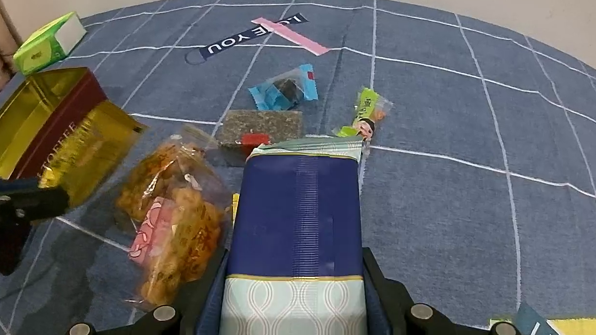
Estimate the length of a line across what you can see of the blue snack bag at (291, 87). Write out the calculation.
Physical span ≈ 5.5 cm
Opposite edges: (254, 101), (314, 80)
Span in pixels = √((314 - 254)² + (101 - 80)²) = 64 px
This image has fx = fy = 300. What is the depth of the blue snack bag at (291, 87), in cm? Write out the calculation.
Depth = focal length × physical span / span in pixels = 300 × 5.5 / 64 = 25.8 cm
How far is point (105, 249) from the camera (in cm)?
19.0
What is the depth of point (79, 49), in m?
0.396
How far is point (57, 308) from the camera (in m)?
0.161
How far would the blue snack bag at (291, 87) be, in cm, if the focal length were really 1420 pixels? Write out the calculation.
Depth = focal length × physical span / span in pixels = 1420 × 5.5 / 64 = 122.0 cm
